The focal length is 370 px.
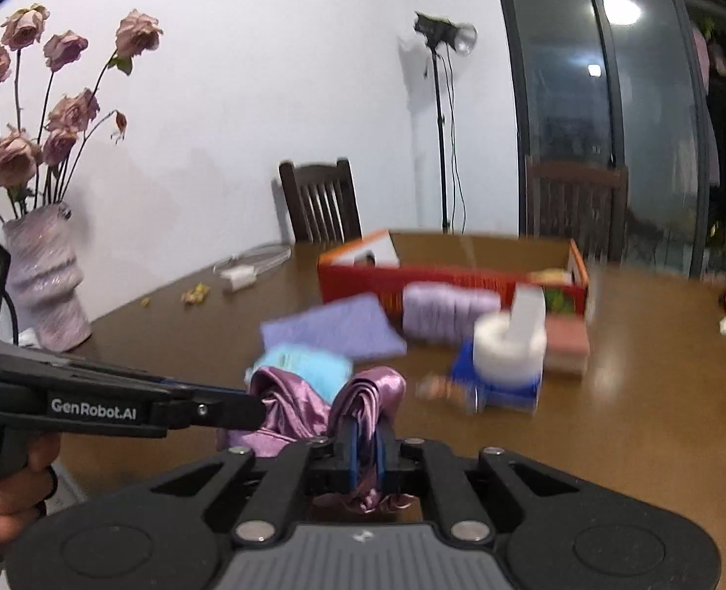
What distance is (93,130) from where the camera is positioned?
0.52 meters

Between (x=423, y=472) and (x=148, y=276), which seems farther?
(x=148, y=276)

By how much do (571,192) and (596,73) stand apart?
107.9 cm

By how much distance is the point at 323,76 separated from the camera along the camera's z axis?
118.8 centimetres

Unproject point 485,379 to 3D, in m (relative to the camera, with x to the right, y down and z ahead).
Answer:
(0.095, 0.064, 0.268)

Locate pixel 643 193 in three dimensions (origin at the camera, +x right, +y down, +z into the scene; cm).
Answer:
(159.0, -63.7, 158.1)

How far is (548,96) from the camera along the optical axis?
1.66 metres

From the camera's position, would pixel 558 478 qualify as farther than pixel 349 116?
No

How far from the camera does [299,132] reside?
1128 mm

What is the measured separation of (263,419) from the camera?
0.18 meters

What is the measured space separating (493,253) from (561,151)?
5.472ft

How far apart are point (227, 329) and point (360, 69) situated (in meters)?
1.44

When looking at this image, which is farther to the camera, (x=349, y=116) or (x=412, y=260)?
(x=349, y=116)

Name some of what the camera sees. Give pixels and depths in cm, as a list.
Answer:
- pink block (567, 344): 29.3 cm

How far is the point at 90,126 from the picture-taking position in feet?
1.70

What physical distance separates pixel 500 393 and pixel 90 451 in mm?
363

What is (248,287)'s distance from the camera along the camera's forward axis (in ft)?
2.12

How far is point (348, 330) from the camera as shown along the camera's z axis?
377 millimetres
